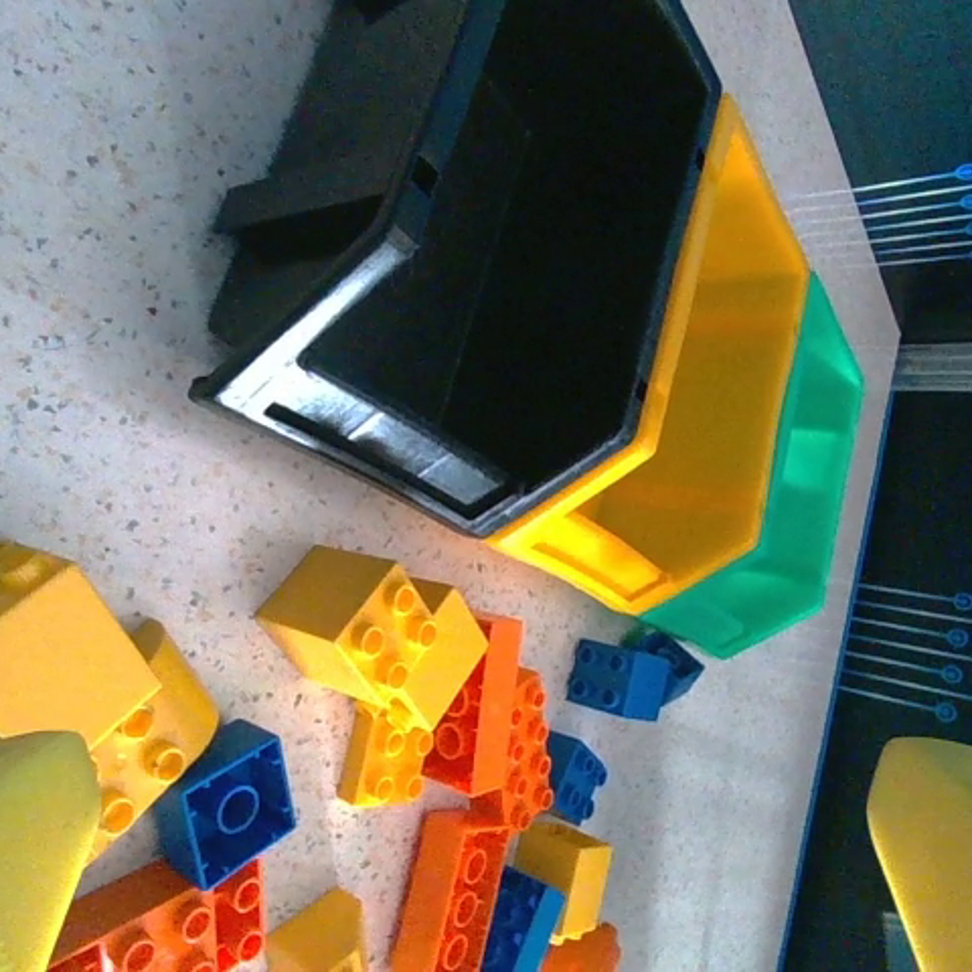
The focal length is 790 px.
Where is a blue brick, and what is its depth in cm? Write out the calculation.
Location: (616, 679)
Edge pixels: (573, 669), (665, 692)
Size in the image = sqrt((665 - 573)**2 + (692 - 669)**2) = 95 px
Real size ~ 4.8 cm
Depth = focal length * real size / size in the image = 790 * 4.8 / 95 = 39.9 cm
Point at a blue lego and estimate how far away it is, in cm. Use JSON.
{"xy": [229, 808], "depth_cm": 22.1}
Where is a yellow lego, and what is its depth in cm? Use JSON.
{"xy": [21, 638], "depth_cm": 16.1}
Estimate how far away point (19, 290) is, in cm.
18.4
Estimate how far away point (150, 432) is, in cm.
21.2
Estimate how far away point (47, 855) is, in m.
0.084
